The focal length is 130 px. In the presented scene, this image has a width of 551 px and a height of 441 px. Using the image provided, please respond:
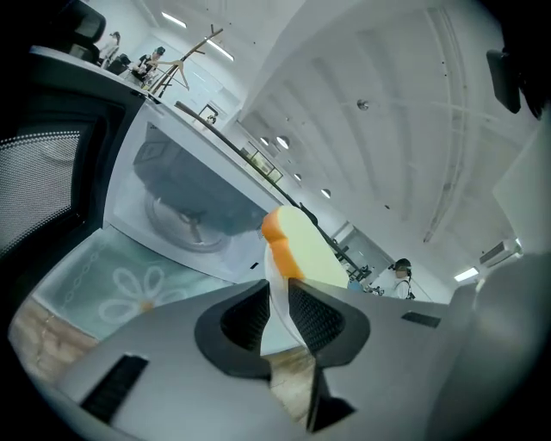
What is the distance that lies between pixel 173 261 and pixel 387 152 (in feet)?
12.553

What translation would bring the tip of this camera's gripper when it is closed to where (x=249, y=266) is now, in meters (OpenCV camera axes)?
(-0.076, 0.067, 0.191)

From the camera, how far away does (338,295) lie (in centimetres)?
6.9

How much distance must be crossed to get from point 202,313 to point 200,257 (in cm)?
25.6

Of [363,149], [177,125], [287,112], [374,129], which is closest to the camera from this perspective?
[177,125]

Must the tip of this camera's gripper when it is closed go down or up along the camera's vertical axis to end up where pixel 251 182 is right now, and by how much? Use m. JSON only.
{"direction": "up", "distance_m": 0.109}

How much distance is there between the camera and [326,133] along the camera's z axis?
3.218 m

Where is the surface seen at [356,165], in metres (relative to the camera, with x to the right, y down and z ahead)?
(2.391, -1.547, 3.413)

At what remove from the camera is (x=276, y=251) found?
115mm

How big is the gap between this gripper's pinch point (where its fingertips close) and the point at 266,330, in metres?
0.295

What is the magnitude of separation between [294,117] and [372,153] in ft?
8.220

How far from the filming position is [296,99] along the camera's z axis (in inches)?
109.88

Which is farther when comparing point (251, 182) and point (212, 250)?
point (212, 250)

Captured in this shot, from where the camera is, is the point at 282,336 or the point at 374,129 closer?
the point at 282,336

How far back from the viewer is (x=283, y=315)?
0.105 meters

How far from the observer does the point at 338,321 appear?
0.176 ft

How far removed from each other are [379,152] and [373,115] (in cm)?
93.9

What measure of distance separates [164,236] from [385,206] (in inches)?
209.29

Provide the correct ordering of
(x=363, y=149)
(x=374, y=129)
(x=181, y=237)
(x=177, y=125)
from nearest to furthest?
(x=177, y=125), (x=181, y=237), (x=374, y=129), (x=363, y=149)

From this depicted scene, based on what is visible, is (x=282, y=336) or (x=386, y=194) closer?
(x=282, y=336)

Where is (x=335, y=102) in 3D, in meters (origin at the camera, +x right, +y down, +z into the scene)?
(1.309, -2.599, 2.217)

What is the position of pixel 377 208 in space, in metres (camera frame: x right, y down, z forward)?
(3.604, -0.301, 4.008)

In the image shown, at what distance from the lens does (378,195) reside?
359.9 centimetres

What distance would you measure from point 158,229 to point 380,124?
11.414 ft

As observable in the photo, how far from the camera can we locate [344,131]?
274.8cm

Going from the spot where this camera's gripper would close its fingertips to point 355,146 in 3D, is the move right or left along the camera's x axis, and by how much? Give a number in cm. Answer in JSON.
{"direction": "right", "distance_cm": 208.0}

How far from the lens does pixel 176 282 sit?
0.701 ft
